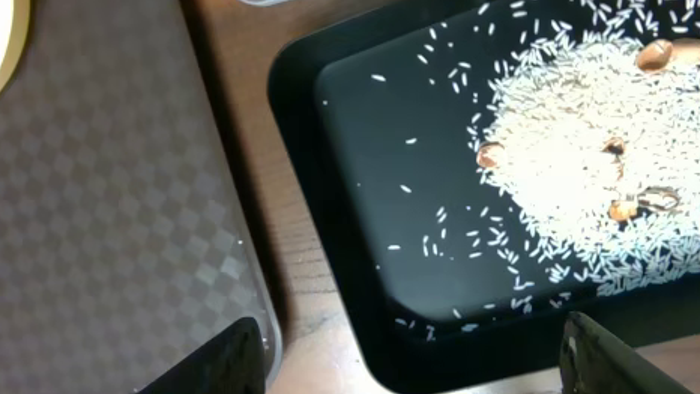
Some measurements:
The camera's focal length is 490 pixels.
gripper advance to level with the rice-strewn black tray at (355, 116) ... 18 cm
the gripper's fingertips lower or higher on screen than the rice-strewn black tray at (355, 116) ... lower
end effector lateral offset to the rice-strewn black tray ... left by 3 cm
